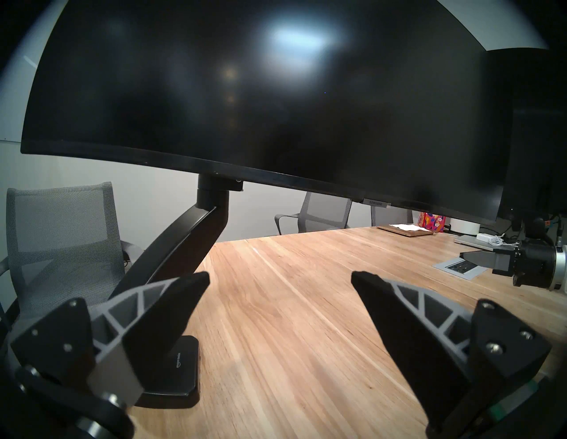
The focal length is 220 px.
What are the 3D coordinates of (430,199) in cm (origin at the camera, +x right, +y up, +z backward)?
(23.3, 3.0, -31.8)

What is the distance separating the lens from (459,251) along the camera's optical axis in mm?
785

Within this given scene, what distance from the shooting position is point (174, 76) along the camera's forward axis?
0.580ft

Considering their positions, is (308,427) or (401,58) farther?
(401,58)

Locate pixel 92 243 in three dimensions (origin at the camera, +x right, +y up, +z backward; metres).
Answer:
(-0.757, -0.102, -0.753)

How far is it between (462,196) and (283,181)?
1.127 feet

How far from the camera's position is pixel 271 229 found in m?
2.78

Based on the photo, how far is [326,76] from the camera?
223 millimetres

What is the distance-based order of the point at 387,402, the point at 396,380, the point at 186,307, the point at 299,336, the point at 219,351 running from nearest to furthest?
the point at 186,307, the point at 387,402, the point at 396,380, the point at 219,351, the point at 299,336

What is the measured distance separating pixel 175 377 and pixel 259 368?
0.10m

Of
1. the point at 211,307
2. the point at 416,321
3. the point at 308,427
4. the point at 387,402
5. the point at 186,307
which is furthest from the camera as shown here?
the point at 211,307

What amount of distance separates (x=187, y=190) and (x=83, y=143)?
89.82 inches

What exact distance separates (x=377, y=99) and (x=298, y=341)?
34.8cm

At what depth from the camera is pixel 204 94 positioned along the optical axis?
0.19 meters

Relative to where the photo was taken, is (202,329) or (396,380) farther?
(202,329)

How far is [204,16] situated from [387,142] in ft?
0.82

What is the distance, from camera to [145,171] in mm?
2055

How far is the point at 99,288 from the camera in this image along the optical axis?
0.74 metres

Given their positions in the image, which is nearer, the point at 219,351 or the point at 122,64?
the point at 122,64

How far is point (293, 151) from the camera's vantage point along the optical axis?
0.756 feet

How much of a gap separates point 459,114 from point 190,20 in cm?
39.9

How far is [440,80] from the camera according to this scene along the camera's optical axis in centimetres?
27.3

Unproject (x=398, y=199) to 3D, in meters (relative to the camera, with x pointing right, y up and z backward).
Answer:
(0.164, 0.026, -0.294)
